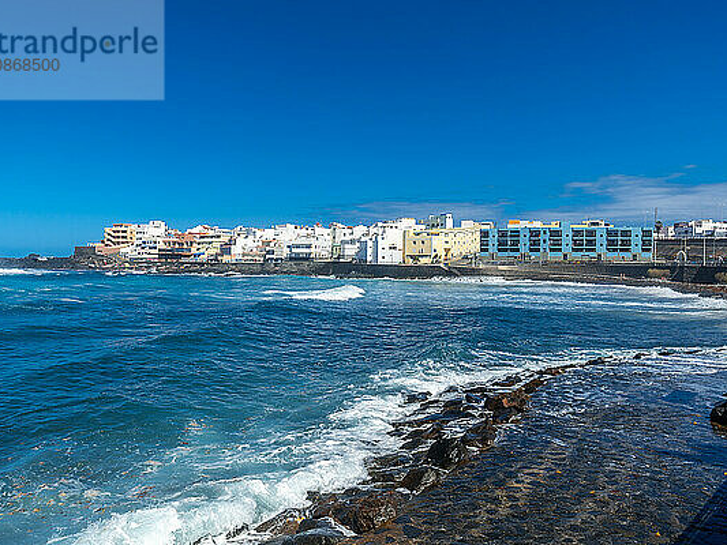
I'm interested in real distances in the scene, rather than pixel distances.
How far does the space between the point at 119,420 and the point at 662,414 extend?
521 inches

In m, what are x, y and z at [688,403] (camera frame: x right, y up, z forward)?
(8.35, -3.39, 13.03)

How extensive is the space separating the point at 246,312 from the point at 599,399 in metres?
25.4

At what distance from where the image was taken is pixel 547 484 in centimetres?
845

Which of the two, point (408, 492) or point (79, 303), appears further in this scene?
point (79, 303)

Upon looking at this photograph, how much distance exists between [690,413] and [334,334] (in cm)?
1696

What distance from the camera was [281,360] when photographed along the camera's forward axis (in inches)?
782

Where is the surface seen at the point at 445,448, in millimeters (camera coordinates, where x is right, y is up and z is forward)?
(1595, -3444, 9905)

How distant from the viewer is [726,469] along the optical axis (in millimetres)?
8813

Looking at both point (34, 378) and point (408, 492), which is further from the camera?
point (34, 378)

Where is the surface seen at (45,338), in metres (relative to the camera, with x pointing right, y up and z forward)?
(-14.43, -3.02, 23.29)

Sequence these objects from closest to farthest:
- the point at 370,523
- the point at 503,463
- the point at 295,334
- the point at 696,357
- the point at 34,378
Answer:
the point at 370,523, the point at 503,463, the point at 34,378, the point at 696,357, the point at 295,334

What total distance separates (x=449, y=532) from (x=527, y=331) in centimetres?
2116

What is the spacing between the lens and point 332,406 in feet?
45.6

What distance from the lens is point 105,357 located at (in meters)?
19.5

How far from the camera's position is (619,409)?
1273 centimetres

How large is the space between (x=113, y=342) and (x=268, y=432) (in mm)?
14306

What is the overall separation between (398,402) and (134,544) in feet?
26.6

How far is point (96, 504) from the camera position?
27.8 ft

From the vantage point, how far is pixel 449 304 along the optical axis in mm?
42182

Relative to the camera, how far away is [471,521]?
738 centimetres

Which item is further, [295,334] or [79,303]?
[79,303]

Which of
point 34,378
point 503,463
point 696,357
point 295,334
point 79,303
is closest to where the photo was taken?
point 503,463
